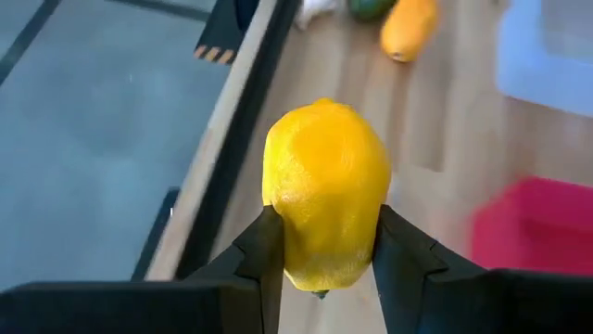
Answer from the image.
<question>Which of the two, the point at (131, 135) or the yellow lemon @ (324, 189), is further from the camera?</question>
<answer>the point at (131, 135)</answer>
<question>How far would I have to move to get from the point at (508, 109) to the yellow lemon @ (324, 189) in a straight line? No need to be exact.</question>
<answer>31 centimetres</answer>
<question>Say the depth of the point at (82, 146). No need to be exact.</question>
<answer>119 centimetres</answer>
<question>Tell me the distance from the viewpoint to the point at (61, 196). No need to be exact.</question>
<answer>112 centimetres</answer>
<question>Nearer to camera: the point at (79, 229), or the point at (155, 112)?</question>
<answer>the point at (79, 229)</answer>
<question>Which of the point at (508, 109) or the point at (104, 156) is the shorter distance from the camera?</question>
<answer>the point at (508, 109)</answer>
